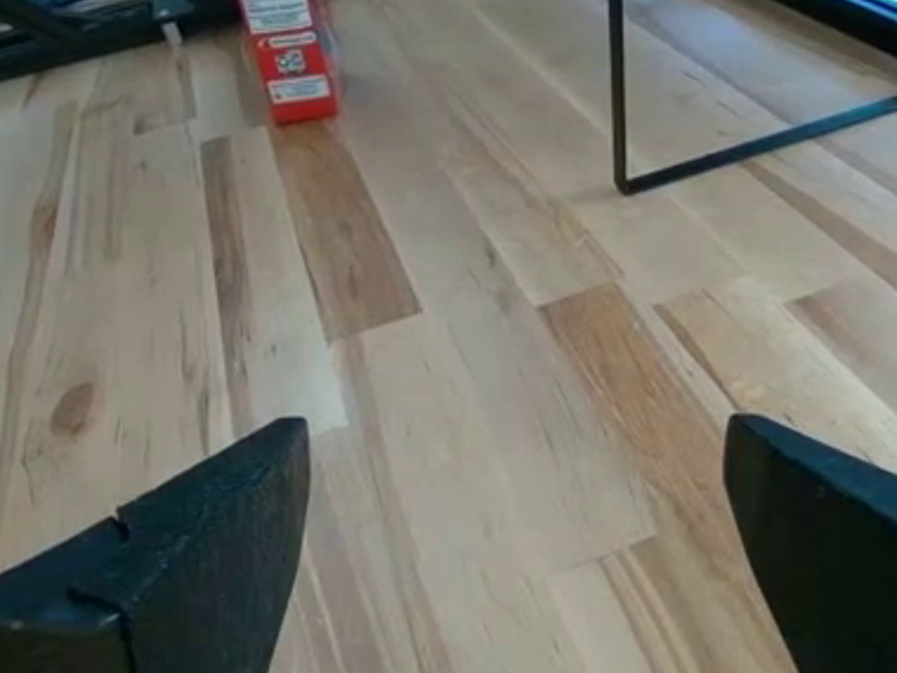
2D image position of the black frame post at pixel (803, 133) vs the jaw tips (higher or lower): higher
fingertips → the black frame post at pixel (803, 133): 36.0cm
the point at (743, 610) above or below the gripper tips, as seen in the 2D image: below
